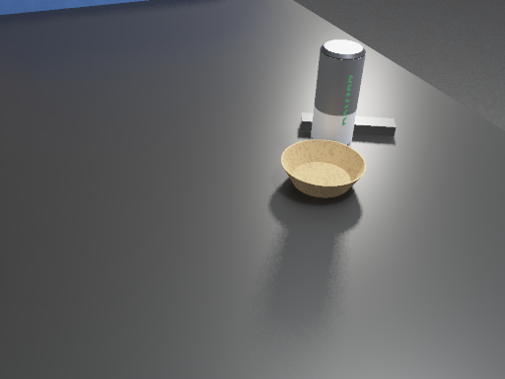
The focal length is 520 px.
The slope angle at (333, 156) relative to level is 61°.
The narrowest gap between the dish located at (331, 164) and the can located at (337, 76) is 0.3 inches.
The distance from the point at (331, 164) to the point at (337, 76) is 4.3 inches.
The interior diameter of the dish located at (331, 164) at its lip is 3.7 inches.
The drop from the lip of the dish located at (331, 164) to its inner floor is 0.9 inches.
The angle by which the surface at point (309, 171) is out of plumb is 90°.
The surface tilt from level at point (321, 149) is 62°.
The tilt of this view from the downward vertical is 54°.
